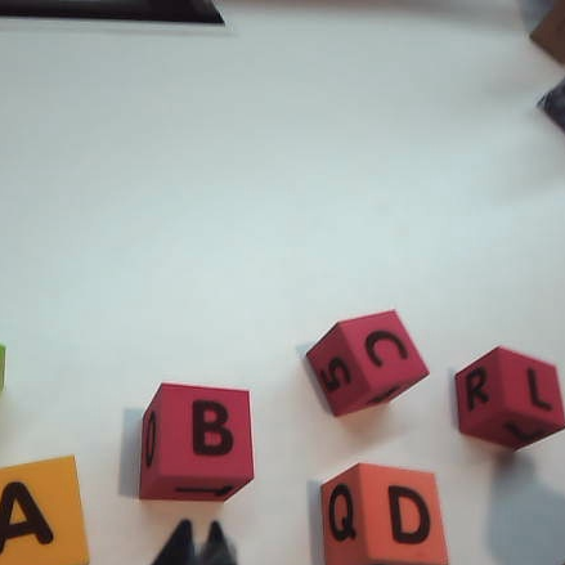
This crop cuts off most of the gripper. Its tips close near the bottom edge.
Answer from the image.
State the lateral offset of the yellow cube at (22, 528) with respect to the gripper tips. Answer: The lateral shift required before the jaws line up with the yellow cube at (22, 528) is 9.3 cm to the left.
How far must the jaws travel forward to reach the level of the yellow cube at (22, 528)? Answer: The approach depth from the fingertips to the yellow cube at (22, 528) is about 11.2 cm.
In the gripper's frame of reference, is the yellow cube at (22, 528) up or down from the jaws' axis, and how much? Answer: In the tool frame, the vertical correction needed to align with the yellow cube at (22, 528) is 12.7 cm down.
